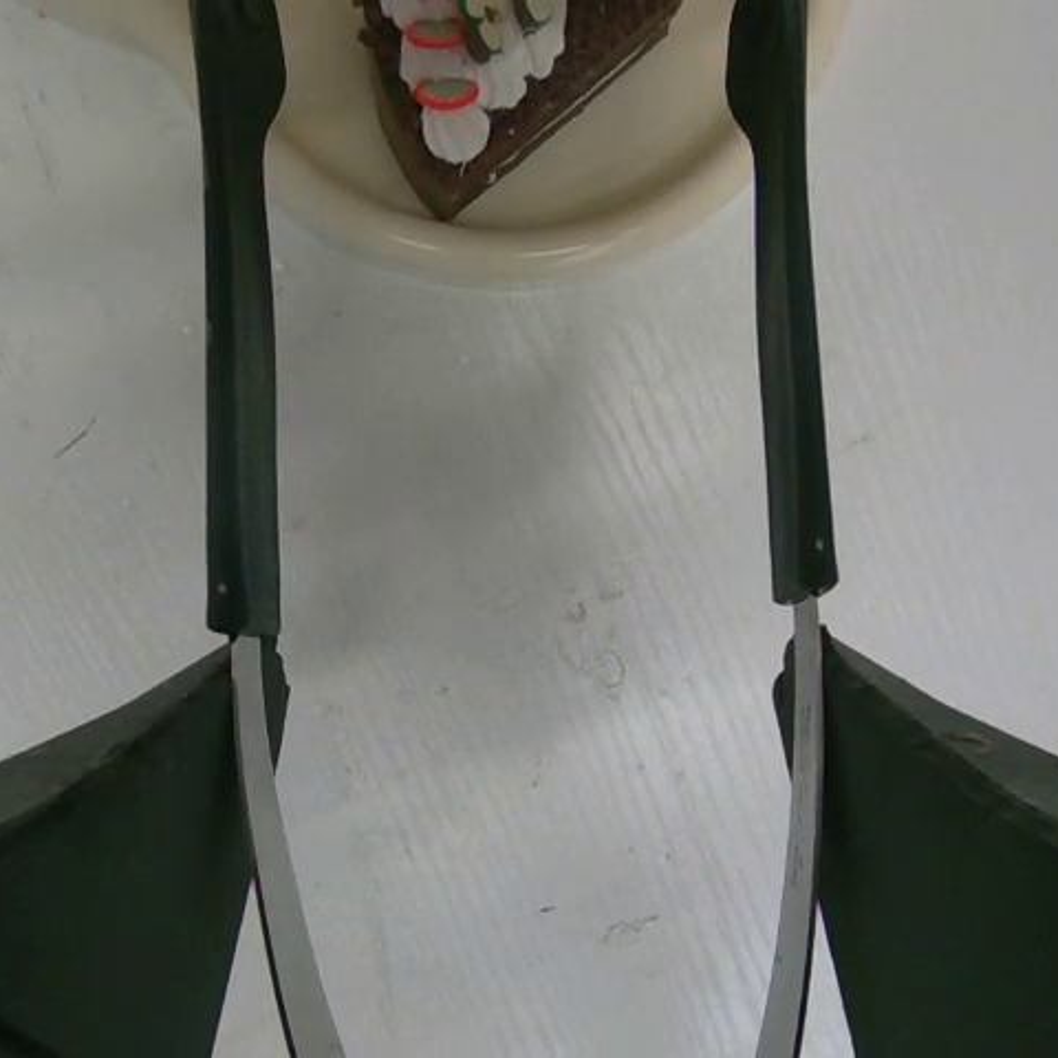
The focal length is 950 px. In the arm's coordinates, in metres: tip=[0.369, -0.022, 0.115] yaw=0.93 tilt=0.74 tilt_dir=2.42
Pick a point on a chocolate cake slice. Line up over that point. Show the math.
Chocolate cake slice: at (490, 67)
Where the gripper would land: (507, 552)
Offset right in the picture ~ -0.005 m
Offset up in the picture ~ 0.105 m
Picture right, in the arm's axes = (cos(yaw), sin(yaw)) = (cos(0.93), sin(0.93)) = (0.598, 0.802)
Picture up, in the arm's axes = (-sin(yaw), cos(yaw)) = (-0.802, 0.598)
Move = offset right * picture right + offset up * picture up = -0.005 * (0.598, 0.802) + 0.105 * (-0.802, 0.598) = (-0.087, 0.059) m
Goal = tip + move = (0.369, -0.022) + (-0.087, 0.059) = (0.282, 0.037) m
Distance to move = sqrt((-0.087)**2 + 0.059**2) = 0.105 m
Already lined up (within 0.02 m)? 0.105 >= 0.02, so no
